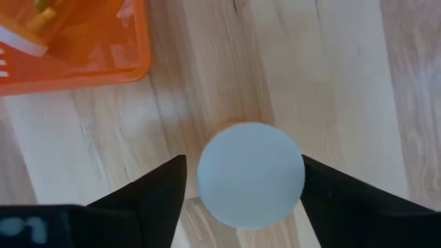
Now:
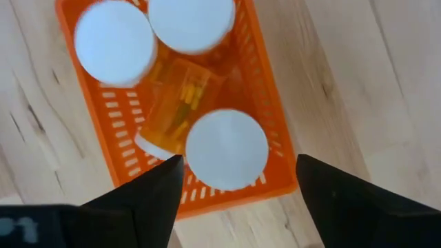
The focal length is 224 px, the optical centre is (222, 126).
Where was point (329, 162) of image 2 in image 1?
[229, 96]
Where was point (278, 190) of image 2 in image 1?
[118, 75]
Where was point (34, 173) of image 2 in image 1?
out of view
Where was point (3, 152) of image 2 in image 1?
out of view
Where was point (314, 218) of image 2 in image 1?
on the gripper
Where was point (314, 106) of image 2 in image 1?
[220, 23]
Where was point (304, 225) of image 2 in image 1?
[190, 171]
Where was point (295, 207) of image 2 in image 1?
[182, 146]
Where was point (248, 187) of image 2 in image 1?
[85, 73]
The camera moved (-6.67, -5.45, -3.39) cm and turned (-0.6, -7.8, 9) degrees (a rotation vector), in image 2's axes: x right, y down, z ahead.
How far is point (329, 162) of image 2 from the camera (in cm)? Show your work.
Same point in image 1: (229, 96)
Lens distortion: small
Corrected for the turn = (229, 96) rotated by (0.6, 7.8, -9) degrees = (255, 90)
Parallax in x = 255 − 329 = -74 px
Pixels from centre = 255 − 222 = 33 px
Depth = (focal length × move right − pixels from centre × move ahead) / parallax = (224 × (-6.67) − 33 × (-3.39)) / (-74) = (-1494.08 − (-111.87)) / (-74) = -1382.21 / (-74) = 18.7 cm
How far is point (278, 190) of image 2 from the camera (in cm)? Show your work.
Same point in image 1: (118, 75)
Lens distortion: small
Corrected for the turn = (118, 75) rotated by (0.6, 7.8, -9) degrees = (146, 89)
Parallax in x = 146 − 278 = -132 px
Pixels from centre = 146 − 222 = -76 px
Depth = (focal length × move right − pixels from centre × move ahead) / parallax = (224 × (-6.67) − (-76) × (-3.39)) / (-132) = (-1494.08 − 257.64) / (-132) = -1751.72 / (-132) = 13.3 cm
